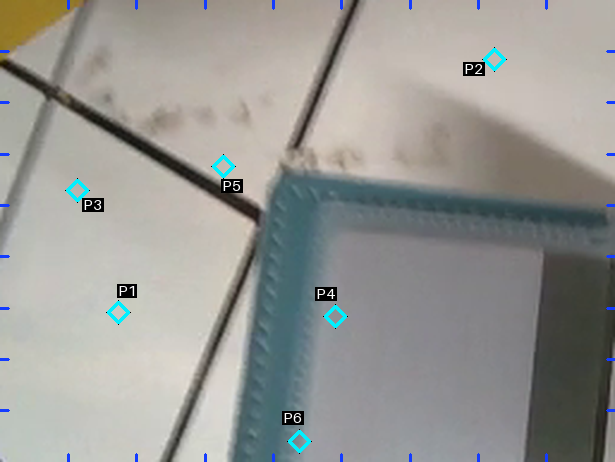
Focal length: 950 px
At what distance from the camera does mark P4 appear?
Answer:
I'd say 15.7 centimetres.
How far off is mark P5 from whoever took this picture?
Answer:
Estimated at 23.6 centimetres.
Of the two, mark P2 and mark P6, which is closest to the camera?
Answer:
Mark P6, I think.
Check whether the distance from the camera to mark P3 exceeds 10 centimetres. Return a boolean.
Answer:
True
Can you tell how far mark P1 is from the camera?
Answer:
Approximately 25.4 centimetres.
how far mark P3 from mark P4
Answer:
roughly 13.8 centimetres
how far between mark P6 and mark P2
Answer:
I'd say 8.4 centimetres.
